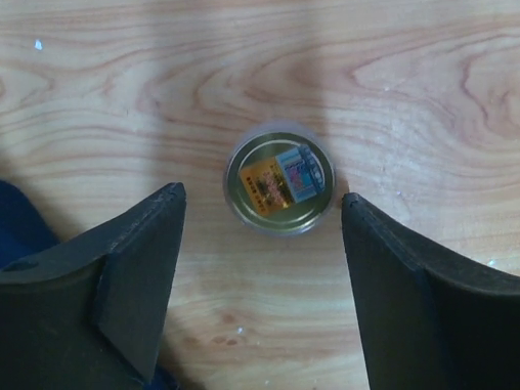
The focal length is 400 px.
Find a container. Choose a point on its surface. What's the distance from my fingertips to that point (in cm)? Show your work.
Where the fingertips would meet: pixel (262, 197), depth ~ 14.9 cm
Container: pixel (279, 174), depth ~ 13.4 cm
Forward = object depth - fingertip depth = 13.4 - 14.9 = -1.5 cm
Right of the fingertips ~ 0.6 cm
Down from the fingertips ~ -1.0 cm
Total distance = sqrt(forward**2 + right**2 + down**2) = sqrt((-1.5)**2 + 0.6**2 + (-1.0)**2) = 1.9 cm
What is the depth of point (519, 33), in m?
0.138
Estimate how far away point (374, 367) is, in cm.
10.4
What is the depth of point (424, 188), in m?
0.151
